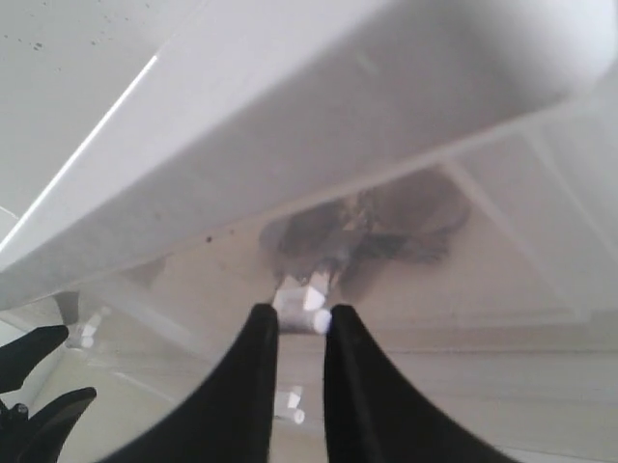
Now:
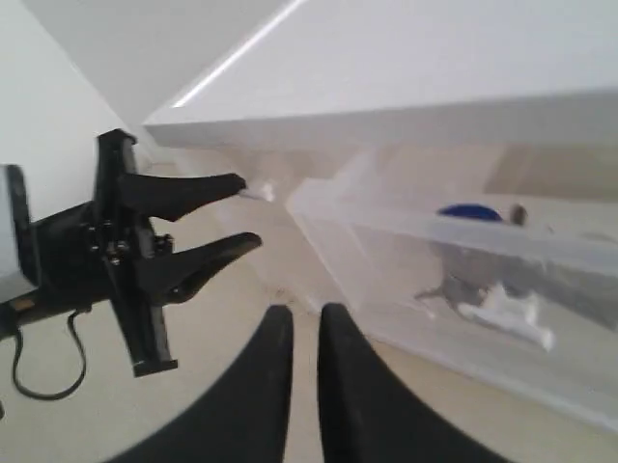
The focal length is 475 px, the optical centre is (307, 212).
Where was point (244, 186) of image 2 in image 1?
[61, 333]
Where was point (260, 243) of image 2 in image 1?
[95, 395]
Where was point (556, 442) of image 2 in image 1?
out of view
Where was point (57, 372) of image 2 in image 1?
out of view
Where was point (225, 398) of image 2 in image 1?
on the gripper
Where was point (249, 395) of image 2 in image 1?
on the gripper
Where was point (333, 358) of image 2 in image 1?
on the gripper
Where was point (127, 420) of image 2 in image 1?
out of view
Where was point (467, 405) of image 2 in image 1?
out of view
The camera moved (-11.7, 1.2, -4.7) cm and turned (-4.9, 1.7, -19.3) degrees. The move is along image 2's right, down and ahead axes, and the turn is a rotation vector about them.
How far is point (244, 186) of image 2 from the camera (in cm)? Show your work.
Match in image 1: (61, 333)
Lens distortion: small
With the camera's turn undone = (61, 333) rotated by (4.9, -1.7, 19.3) degrees = (26, 203)
Disparity in x = 26 - 244 = -218 px
Pixels from centre = 26 - 307 = -281 px
Depth = (focal length × move right - pixels from centre × move ahead) / disparity = (475 × (-11.7) - (-281) × (-4.7)) / (-218) = (-5557.5 - 1320.7) / (-218) = -6878.2 / (-218) = 31.6 cm
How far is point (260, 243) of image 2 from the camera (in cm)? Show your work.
Match in image 1: (95, 395)
Lens distortion: small
With the camera's turn undone = (95, 395) rotated by (4.9, -1.7, 19.3) degrees = (41, 272)
Disparity in x = 41 - 260 = -219 px
Pixels from centre = 41 - 307 = -266 px
Depth = (focal length × move right - pixels from centre × move ahead) / disparity = (475 × (-11.7) - (-266) × (-4.7)) / (-219) = (-5557.5 - 1250.2) / (-219) = -6807.7 / (-219) = 31.1 cm
